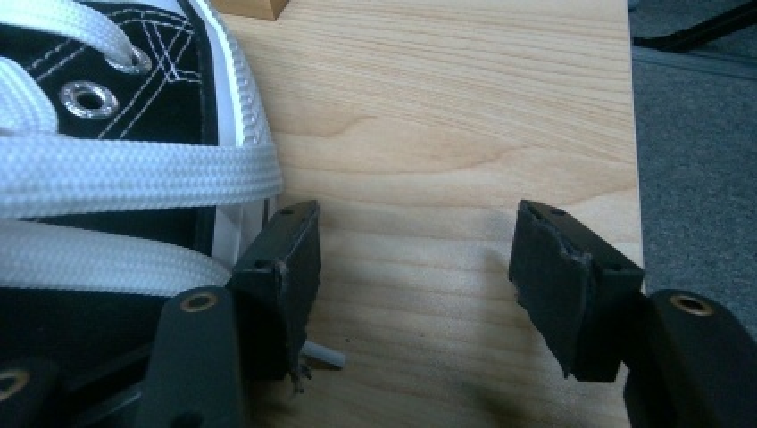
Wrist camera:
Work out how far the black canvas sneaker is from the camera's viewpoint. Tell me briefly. The camera is 64 millimetres from the black canvas sneaker.
